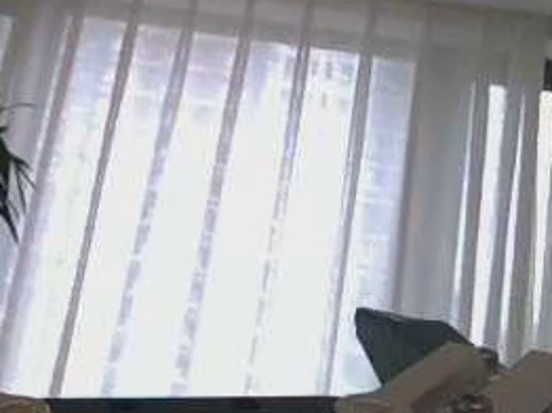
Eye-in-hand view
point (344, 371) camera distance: 253 centimeters
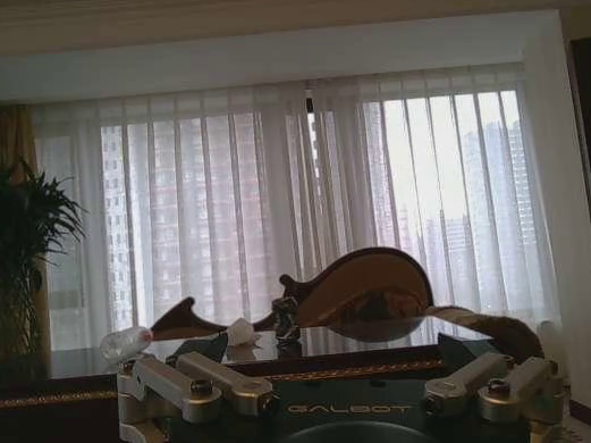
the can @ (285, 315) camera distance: 100 centimeters
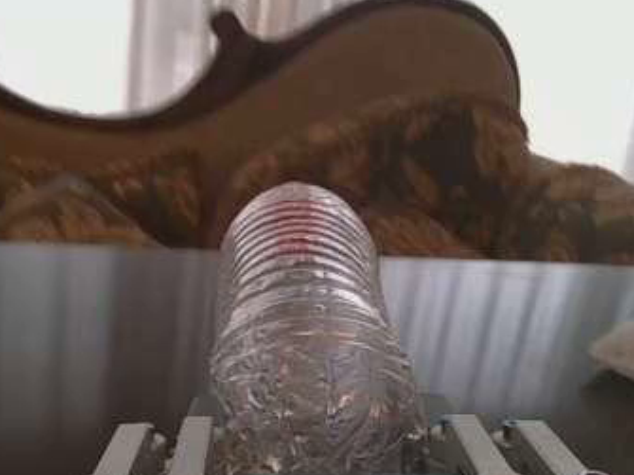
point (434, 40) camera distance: 178 centimeters
